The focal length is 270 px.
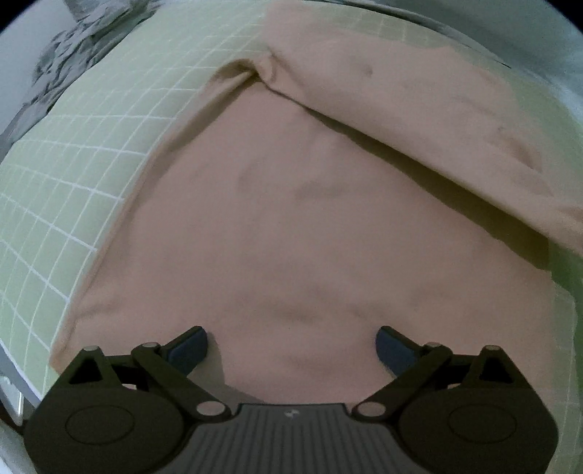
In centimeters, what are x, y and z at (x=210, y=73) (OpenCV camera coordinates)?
(-9.2, -21.1, 23.4)

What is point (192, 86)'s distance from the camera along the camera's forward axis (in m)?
0.23

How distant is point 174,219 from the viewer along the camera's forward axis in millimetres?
176

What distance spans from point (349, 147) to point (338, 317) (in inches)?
5.02

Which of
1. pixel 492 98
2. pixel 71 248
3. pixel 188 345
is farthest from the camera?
pixel 492 98

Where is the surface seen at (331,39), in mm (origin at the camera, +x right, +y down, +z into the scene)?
(48, -289, 256)

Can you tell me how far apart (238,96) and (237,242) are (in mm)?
156

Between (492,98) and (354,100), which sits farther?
(492,98)

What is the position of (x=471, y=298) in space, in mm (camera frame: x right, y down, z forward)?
(121, 23, 155)

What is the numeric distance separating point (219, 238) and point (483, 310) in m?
0.19

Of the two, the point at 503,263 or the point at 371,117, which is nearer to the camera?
the point at 503,263

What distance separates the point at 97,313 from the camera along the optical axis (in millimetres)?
155

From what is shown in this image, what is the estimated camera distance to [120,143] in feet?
0.67

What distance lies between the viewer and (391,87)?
8.66 inches

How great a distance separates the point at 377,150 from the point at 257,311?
0.492ft

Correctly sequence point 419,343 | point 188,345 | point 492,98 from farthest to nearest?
point 492,98 > point 419,343 > point 188,345

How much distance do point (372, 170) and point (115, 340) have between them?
0.719ft

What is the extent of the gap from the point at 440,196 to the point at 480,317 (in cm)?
9.4

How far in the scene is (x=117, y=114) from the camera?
0.22m

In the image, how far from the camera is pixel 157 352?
3.70 inches

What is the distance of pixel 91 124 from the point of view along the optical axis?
22.2 cm

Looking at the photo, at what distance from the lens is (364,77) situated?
8.83 inches
